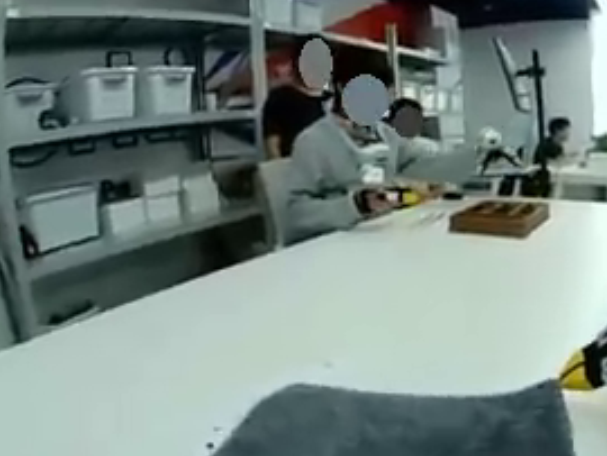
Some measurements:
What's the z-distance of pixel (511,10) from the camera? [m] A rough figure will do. 5.7 meters
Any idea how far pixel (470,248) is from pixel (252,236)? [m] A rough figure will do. 2.5 meters
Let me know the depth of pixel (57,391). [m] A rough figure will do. 0.6 meters
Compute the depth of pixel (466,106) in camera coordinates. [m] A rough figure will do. 6.4 meters
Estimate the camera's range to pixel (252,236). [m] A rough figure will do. 3.5 meters
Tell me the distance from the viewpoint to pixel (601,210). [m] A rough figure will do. 1.6 meters
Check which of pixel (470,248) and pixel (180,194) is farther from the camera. pixel (180,194)
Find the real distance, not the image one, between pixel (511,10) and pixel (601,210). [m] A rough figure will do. 5.3 meters
